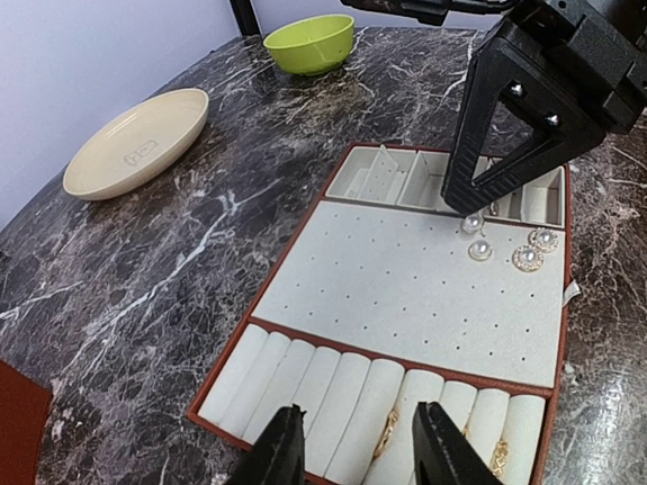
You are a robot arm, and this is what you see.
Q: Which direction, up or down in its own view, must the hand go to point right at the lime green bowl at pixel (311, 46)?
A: Direction: up.
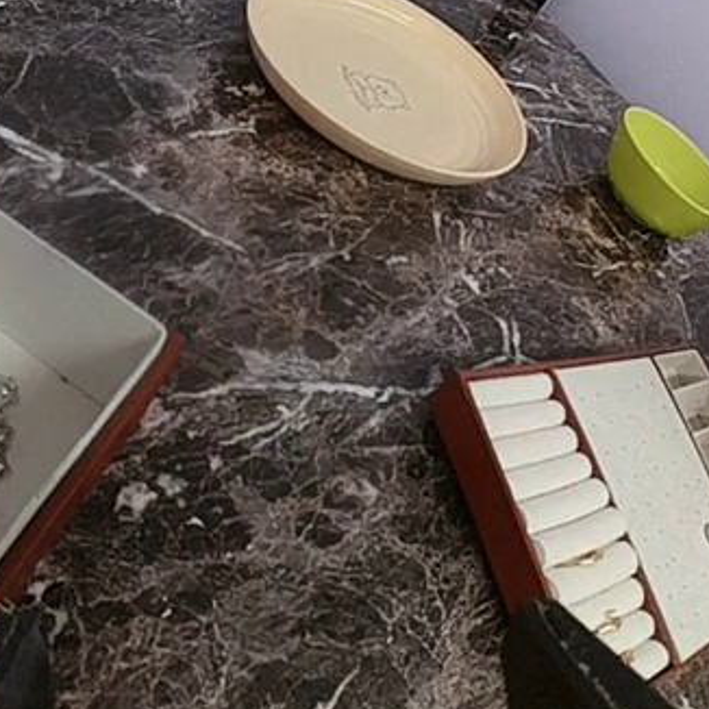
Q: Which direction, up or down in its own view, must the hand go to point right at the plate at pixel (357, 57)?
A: Direction: up.
